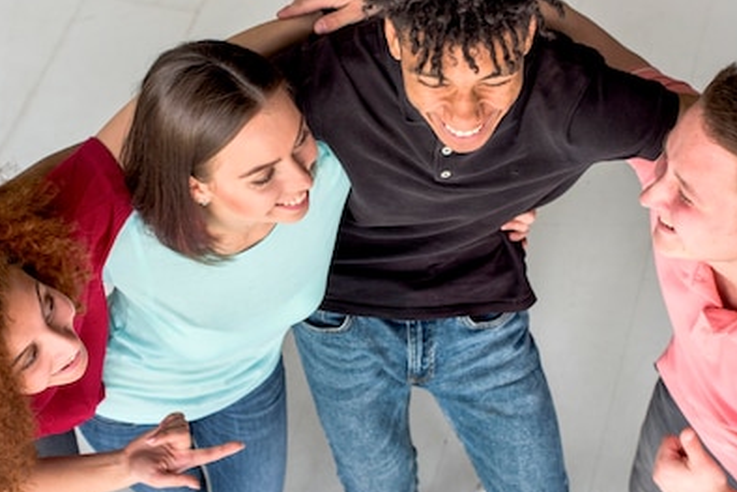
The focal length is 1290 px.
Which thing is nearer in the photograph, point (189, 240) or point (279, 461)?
point (189, 240)

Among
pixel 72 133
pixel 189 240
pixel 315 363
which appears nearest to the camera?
pixel 189 240

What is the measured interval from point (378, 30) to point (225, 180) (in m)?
0.32

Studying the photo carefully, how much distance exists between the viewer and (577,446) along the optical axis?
2.62 meters

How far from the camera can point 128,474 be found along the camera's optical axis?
1817 mm

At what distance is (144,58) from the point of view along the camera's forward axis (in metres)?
3.20

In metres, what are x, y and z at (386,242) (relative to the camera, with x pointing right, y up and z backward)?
(0.03, 0.01, -2.10)

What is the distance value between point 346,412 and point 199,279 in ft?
1.35

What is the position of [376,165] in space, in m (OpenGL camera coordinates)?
(0.01, 0.12, -1.95)

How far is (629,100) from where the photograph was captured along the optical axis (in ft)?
6.13

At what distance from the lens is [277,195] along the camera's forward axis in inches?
71.9

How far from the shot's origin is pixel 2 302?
5.40 feet

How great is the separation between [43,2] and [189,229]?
1.70 meters

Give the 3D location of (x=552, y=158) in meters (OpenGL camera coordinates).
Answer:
(0.28, 0.13, -1.93)

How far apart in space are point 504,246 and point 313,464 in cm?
75

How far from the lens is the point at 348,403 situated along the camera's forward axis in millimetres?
2185

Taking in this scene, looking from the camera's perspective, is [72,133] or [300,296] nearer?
[300,296]

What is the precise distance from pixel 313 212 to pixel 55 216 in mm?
386

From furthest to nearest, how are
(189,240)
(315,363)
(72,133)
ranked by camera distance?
1. (72,133)
2. (315,363)
3. (189,240)

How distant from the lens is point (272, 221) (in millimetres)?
1875

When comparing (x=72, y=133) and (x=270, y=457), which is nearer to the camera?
(x=270, y=457)

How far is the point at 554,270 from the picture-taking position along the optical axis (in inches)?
111

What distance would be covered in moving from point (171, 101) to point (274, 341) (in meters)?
0.51
